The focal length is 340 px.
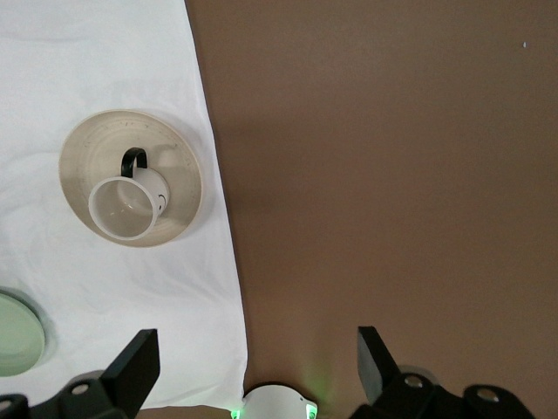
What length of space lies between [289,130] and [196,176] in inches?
6.53

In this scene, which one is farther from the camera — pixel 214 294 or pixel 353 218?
pixel 214 294

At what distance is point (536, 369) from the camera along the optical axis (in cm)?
69.9

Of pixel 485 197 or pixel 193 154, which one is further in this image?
pixel 485 197

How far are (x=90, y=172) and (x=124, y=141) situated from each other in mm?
79

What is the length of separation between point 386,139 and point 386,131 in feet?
0.041

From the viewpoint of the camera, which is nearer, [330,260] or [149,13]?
[149,13]

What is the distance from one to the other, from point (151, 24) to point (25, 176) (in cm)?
32.4

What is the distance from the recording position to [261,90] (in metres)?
0.510

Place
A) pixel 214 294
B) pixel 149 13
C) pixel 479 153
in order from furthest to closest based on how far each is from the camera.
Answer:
pixel 214 294
pixel 479 153
pixel 149 13

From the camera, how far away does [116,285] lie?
0.621 m

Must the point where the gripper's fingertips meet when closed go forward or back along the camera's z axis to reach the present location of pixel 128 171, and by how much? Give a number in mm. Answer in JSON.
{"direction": "forward", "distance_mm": 306}

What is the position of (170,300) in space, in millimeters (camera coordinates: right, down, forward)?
(-208, 169, 632)

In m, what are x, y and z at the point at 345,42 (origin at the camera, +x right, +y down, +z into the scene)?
(0.094, -0.245, 0.487)

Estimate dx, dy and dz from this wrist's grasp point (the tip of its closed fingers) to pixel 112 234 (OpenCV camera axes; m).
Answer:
(-0.236, -0.025, 0.327)

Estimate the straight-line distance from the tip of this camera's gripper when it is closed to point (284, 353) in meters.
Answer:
0.570

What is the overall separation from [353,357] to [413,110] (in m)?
0.489

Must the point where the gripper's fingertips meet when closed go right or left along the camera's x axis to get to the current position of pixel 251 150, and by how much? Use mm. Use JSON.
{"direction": "left", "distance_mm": 37}

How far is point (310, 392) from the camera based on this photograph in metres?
0.723

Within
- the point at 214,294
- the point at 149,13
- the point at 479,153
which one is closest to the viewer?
the point at 149,13

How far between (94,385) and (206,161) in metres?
0.460

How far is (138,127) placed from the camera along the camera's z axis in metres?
0.519

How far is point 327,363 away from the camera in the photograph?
694mm

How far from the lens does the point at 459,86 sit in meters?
0.508

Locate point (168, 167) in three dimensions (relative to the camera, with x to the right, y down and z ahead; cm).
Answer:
(-18.1, -7.0, 54.3)

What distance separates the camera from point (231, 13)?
18.69 inches

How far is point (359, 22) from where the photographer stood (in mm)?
479
